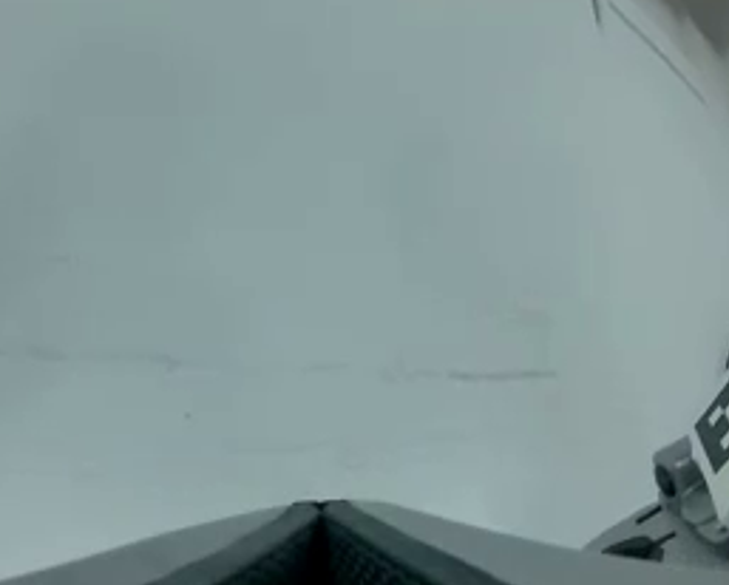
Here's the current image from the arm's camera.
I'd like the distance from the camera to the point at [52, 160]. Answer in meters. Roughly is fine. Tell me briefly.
Roughly 0.42 m.

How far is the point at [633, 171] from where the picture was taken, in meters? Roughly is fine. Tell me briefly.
Roughly 1.14 m.

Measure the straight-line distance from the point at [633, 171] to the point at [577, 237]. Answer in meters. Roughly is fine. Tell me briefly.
I'd say 0.43 m.

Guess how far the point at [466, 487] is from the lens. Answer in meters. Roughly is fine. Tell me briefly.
It's 0.72 m away.

